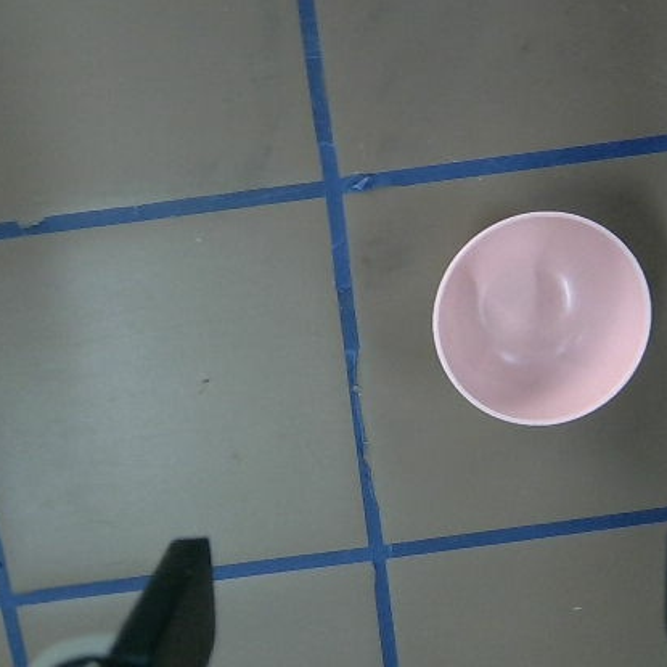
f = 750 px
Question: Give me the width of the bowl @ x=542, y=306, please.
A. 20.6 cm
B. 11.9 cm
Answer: B.

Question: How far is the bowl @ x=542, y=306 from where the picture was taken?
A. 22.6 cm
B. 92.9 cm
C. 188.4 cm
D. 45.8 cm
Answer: D.

